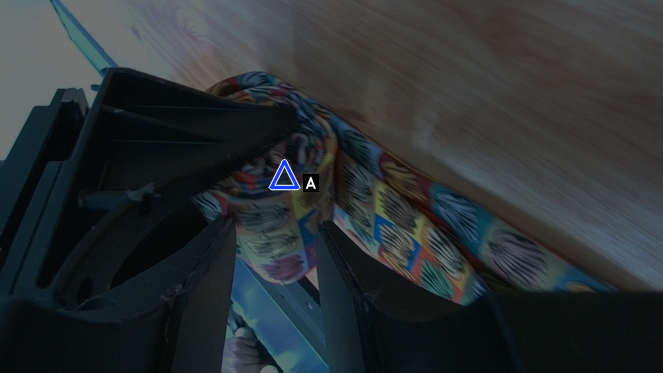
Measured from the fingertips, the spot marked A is 0.8 inches away.
